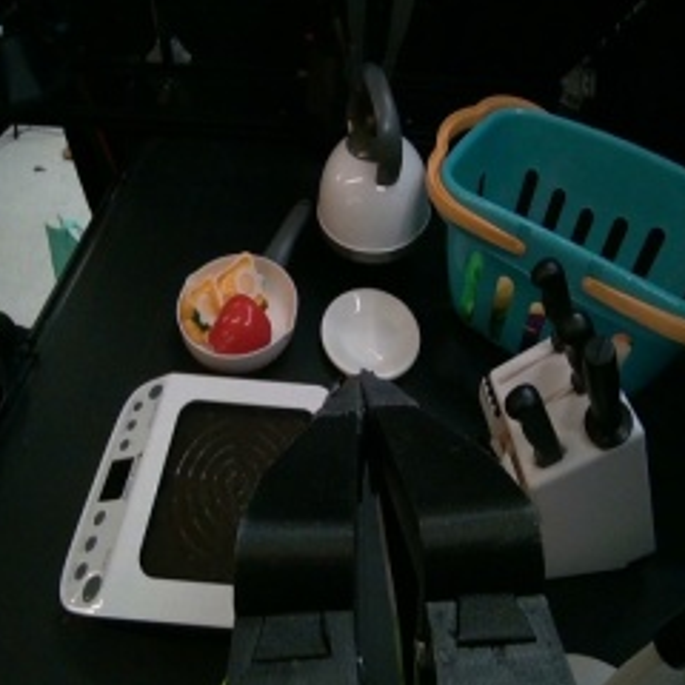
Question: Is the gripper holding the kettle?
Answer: No, it isn't.

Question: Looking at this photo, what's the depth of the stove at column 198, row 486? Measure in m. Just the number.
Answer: 0.325

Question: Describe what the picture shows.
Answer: A black gripper reaches over a dark table set with toy kitchen items, including a cooktop, a pan holding pretend food, a kettle, a small dish, a knife block and a teal basket.

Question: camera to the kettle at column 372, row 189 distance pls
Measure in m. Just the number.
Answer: 0.448

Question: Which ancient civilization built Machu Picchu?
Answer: The Inca

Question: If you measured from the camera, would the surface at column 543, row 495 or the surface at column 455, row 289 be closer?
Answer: surface at column 543, row 495

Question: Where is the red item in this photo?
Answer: The red item is in the small white pan with the grey handle.

